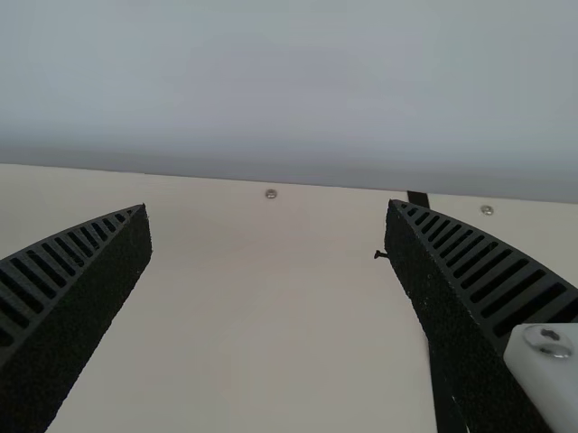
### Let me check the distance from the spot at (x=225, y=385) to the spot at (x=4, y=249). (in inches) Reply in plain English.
Measured in 3D, the distance from the spot at (x=225, y=385) to the spot at (x=4, y=249) is 11.4 inches.

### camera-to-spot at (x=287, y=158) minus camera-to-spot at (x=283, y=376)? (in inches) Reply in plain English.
In this image, the spot at (x=287, y=158) is behind the spot at (x=283, y=376) by roughly 6.0 inches.

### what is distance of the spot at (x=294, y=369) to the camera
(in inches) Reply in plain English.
The spot at (x=294, y=369) sits 12.3 inches from the camera.

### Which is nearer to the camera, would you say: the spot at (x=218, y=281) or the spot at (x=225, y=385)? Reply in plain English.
In the depth comparison of the spot at (x=218, y=281) and the spot at (x=225, y=385), the closer one is the spot at (x=225, y=385).

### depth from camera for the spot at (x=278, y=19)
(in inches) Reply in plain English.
The photo places the spot at (x=278, y=19) at a depth of 13.0 inches.

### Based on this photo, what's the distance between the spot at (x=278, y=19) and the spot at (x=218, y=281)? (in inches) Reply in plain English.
A string stretched from the spot at (x=278, y=19) to the spot at (x=218, y=281) would measure 10.3 inches.

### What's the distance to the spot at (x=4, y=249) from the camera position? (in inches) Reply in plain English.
The spot at (x=4, y=249) sits 15.1 inches from the camera.

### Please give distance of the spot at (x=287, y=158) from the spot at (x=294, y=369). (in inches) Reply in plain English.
The direct distance between the spot at (x=287, y=158) and the spot at (x=294, y=369) works out to 10.1 inches.

